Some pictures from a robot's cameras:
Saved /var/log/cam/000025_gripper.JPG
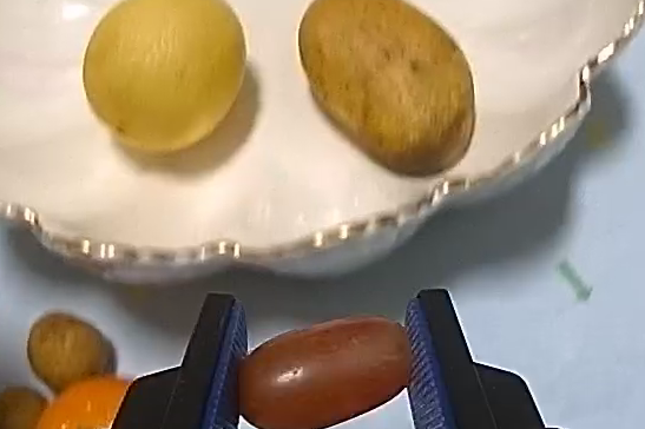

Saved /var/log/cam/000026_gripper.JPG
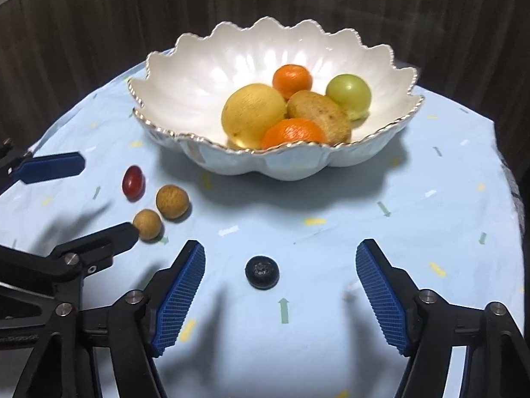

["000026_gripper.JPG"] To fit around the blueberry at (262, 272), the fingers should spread 21 millimeters.
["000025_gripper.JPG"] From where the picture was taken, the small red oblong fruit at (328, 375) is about 112 millimeters away.
